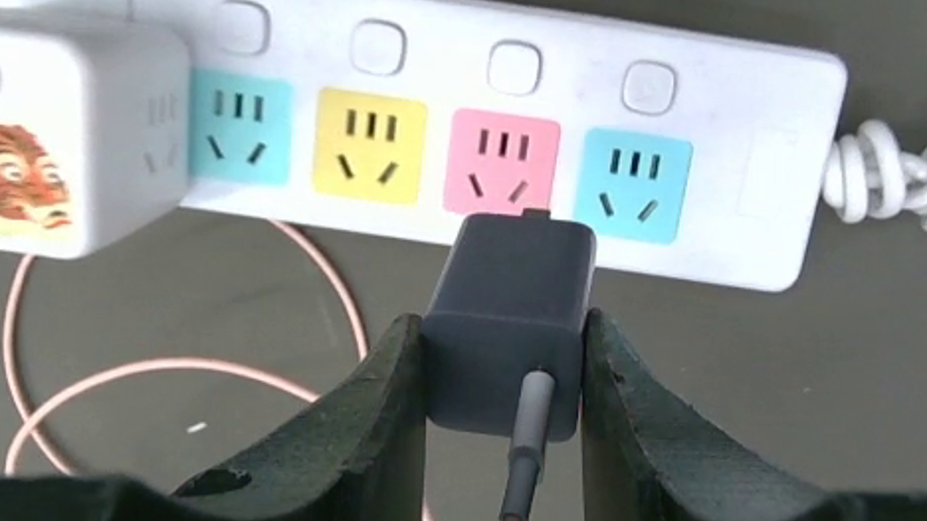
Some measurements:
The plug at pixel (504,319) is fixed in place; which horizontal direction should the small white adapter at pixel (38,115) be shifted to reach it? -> right
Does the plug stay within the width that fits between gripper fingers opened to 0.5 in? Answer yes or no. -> no
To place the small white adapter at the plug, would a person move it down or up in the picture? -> down
